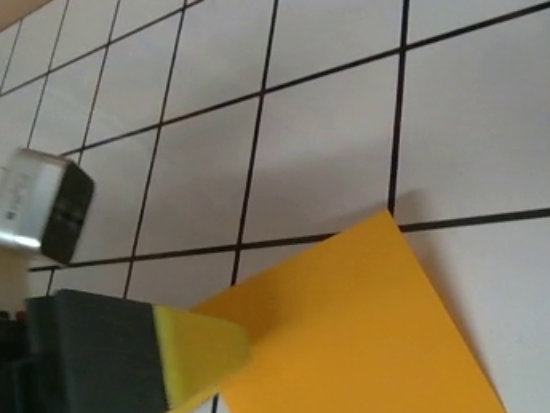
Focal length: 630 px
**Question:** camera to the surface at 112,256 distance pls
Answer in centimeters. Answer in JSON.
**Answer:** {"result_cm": 44.4}

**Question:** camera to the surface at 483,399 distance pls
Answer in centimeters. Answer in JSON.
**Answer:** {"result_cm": 24.0}

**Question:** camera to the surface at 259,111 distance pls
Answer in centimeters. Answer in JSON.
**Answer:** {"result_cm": 39.1}

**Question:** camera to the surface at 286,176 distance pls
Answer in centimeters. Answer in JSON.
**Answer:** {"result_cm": 35.6}

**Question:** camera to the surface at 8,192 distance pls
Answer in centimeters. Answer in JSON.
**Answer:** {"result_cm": 26.2}

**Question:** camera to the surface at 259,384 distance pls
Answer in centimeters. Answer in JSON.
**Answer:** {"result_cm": 29.9}

